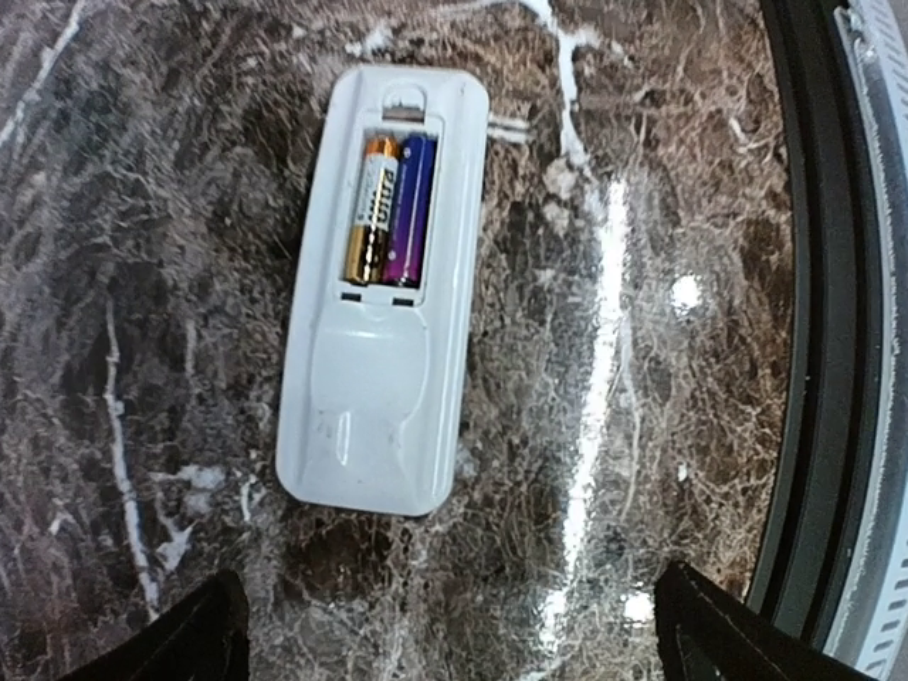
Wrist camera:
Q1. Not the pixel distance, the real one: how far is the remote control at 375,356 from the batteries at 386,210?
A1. 3.9 cm.

